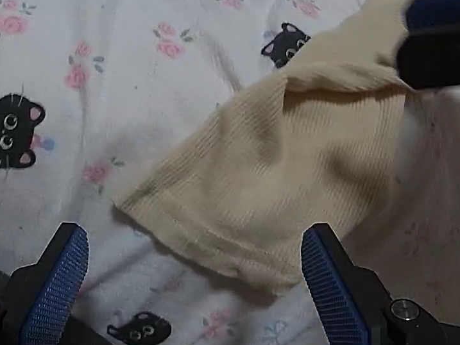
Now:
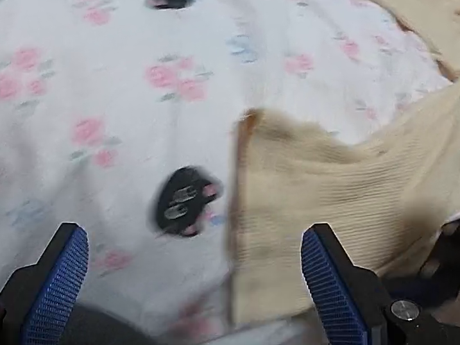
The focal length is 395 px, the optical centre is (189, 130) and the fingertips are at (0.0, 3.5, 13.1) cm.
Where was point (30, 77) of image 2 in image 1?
out of view
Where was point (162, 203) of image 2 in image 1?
out of view
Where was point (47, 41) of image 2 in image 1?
out of view
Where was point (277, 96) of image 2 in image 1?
[105, 9]
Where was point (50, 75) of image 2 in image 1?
out of view
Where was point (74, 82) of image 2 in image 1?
out of view
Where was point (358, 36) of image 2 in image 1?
out of view
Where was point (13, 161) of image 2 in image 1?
out of view
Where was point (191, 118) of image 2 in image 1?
[11, 51]
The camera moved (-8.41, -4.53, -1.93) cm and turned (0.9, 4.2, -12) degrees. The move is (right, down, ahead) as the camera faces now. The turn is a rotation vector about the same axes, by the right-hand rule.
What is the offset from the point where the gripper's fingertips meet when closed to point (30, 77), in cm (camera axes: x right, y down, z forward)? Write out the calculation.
Same point in image 1: out of view, so can't triangulate
Estimated depth ≈ 15.5 cm
Right of the camera ≈ -6.7 cm
Down from the camera ≈ -2.2 cm
Offset = (right, down, depth) - fingertips = (-6.7, -2.2, 15.5) - (0.0, 3.5, 13.1) = (-6.7, -5.7, 2.4) cm
Between the fingers? no
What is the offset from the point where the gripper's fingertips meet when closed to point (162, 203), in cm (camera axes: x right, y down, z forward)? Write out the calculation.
Same point in image 1: out of view, so can't triangulate
Estimated depth ≈ 16.8 cm
Right of the camera = (x - centre x) * depth / focal length = (162 - 189) * 16.8 / 395 = -1.1 cm
Down from the camera = (y - centre y) * depth / focal length = (203 - 130) * 16.8 / 395 = 3.1 cm
Offset = (right, down, depth) - fingertips = (-1.1, 3.1, 16.8) - (0.0, 3.5, 13.1) = (-1.1, -0.4, 3.7) cm
Between the fingers? no
